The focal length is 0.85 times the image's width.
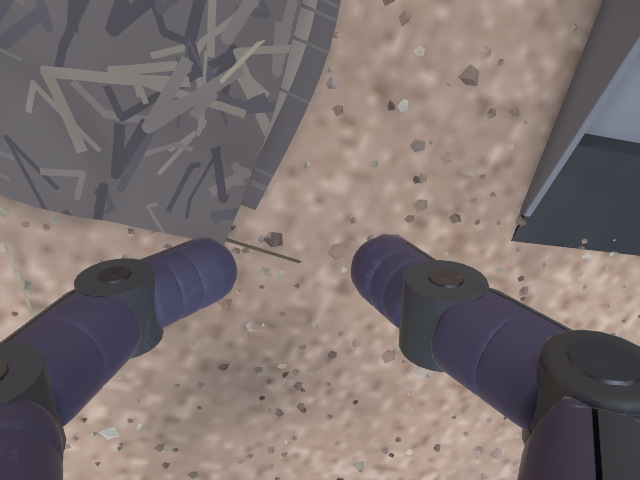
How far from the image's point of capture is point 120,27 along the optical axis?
150 millimetres

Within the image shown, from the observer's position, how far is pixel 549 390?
0.282 ft

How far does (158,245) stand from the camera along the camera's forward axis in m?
0.186

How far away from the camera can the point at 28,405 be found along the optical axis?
0.269 ft

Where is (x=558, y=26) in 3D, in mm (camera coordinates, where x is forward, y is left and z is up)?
(177, -77, 69)

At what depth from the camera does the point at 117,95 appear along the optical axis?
15.9 cm

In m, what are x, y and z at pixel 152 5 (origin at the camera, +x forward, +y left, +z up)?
(0.150, 0.046, 0.064)

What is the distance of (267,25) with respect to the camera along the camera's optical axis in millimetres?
156

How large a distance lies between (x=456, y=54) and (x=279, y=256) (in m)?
0.089

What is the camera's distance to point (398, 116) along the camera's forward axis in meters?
0.181

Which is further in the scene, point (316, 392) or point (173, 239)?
point (316, 392)

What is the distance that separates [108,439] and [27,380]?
15.3cm

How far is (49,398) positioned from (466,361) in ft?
0.235

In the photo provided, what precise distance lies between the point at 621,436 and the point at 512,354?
23mm

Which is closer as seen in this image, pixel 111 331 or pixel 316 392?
pixel 111 331

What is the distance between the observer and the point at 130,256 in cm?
18.5

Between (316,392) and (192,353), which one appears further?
(316,392)

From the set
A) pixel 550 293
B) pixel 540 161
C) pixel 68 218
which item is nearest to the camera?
pixel 68 218

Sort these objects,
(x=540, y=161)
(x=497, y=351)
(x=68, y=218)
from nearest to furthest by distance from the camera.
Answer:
1. (x=497, y=351)
2. (x=68, y=218)
3. (x=540, y=161)

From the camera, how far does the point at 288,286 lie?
7.99 inches

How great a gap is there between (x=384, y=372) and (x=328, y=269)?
5.9 cm

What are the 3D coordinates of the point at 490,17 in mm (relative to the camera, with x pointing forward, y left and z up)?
(172, -54, 70)
